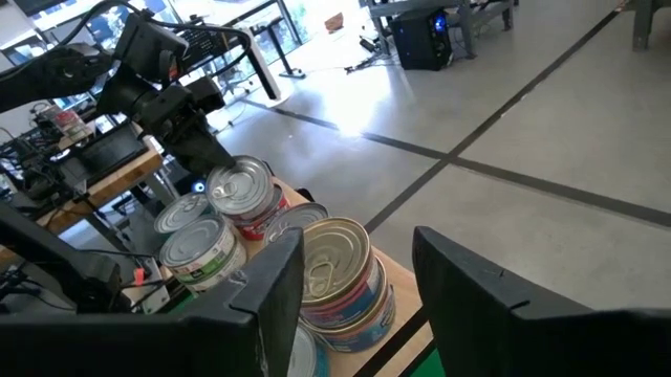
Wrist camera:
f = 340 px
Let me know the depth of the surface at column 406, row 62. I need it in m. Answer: Maybe 3.433 m.
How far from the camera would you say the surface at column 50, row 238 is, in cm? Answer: The depth is 54.9 cm.
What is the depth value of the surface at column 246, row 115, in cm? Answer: It's roughly 439.6 cm from the lens.
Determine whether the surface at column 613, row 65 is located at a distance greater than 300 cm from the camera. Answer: no
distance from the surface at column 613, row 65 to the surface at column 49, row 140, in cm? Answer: 340.2 cm or so.
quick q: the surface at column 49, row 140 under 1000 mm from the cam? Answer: no
